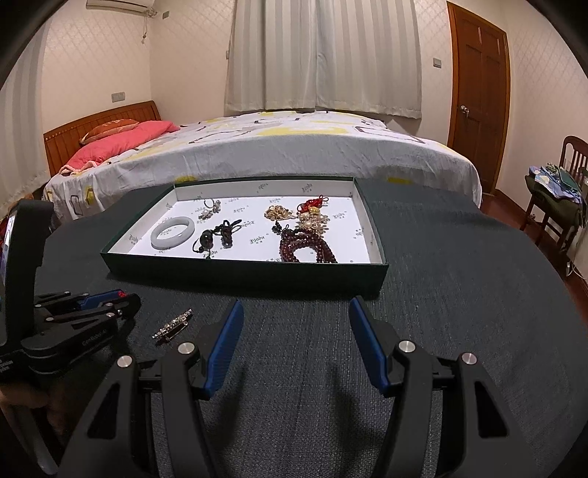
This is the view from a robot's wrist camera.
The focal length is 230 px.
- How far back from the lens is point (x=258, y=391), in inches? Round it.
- The depth is 5 in.
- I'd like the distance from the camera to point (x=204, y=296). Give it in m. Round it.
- The camera is 0.20 m from point (x=204, y=296).
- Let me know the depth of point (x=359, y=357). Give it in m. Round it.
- That's 0.15 m.
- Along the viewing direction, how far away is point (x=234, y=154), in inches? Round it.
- It's about 21 in away.
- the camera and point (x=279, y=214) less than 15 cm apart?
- no
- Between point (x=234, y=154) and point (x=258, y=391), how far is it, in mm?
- Best guess: 543 mm.
